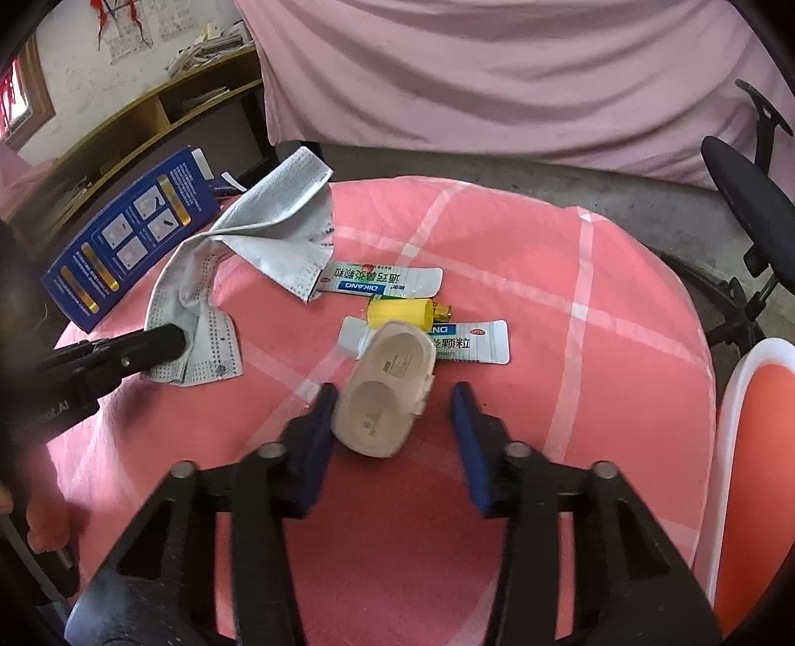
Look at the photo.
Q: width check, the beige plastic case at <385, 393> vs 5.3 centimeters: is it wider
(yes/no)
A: no
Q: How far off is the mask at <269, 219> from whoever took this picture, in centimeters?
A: About 13.8 centimeters from the camera.
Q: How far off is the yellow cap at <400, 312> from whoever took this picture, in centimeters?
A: It's about 13.8 centimeters away.
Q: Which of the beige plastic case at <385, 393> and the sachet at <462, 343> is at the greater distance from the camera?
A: That would be the sachet.
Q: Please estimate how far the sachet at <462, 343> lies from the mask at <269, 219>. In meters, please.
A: Roughly 0.111 meters in a straight line.
